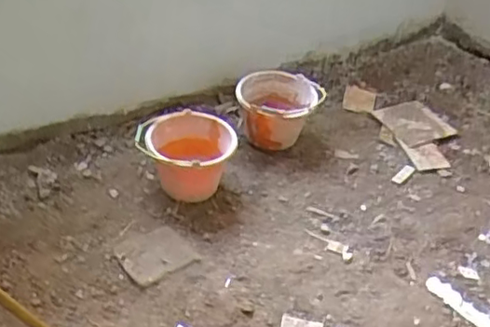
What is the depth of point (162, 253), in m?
1.758
